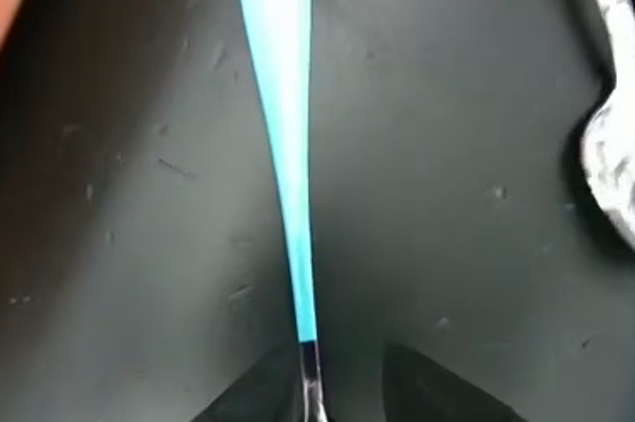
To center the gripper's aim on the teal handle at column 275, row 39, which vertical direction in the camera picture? Up
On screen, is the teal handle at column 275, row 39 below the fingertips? No
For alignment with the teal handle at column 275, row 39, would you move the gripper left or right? Left
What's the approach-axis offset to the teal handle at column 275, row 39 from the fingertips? 5.2cm
